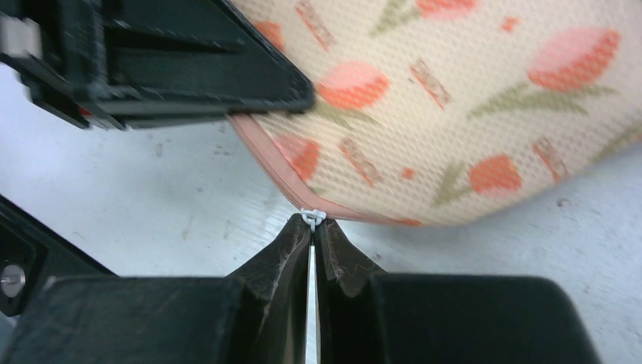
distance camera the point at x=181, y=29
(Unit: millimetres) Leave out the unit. 120
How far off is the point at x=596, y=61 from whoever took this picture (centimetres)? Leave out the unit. 12.6
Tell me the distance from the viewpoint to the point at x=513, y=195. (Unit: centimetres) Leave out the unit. 13.4
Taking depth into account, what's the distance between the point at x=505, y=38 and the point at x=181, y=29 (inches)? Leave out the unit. 5.2
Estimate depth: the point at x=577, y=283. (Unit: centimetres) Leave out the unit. 16.9
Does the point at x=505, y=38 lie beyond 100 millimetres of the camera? Yes.
